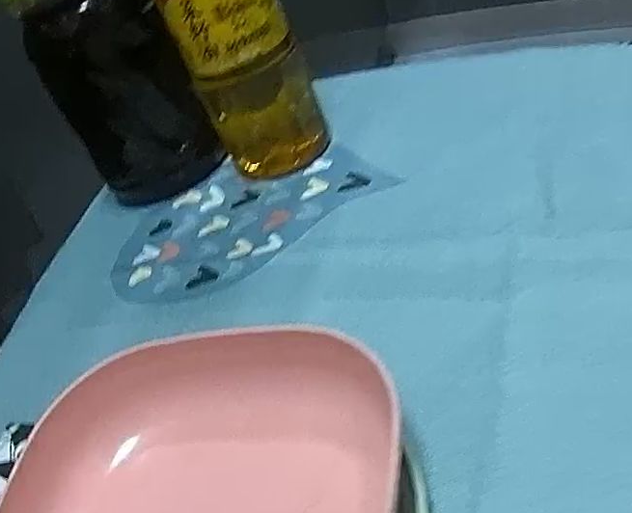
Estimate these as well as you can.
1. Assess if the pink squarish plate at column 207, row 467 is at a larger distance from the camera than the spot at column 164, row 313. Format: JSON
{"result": false}
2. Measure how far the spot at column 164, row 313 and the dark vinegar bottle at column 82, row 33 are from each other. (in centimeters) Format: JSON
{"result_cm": 15}
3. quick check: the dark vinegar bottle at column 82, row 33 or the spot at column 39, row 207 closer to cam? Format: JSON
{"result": "dark vinegar bottle at column 82, row 33"}
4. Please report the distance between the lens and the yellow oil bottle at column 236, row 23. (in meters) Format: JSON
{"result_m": 0.32}
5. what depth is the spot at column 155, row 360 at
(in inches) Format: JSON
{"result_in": 9}
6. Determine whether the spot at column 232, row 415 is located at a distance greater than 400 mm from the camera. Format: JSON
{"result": false}
